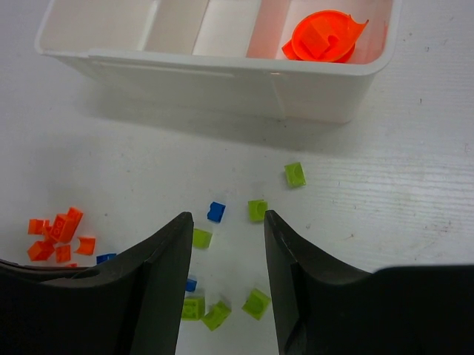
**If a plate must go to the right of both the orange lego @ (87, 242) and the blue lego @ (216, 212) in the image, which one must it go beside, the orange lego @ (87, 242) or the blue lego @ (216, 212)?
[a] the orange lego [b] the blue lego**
b

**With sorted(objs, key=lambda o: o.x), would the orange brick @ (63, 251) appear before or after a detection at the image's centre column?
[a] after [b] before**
b

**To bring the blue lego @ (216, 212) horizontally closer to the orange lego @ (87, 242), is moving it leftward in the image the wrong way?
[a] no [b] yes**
a

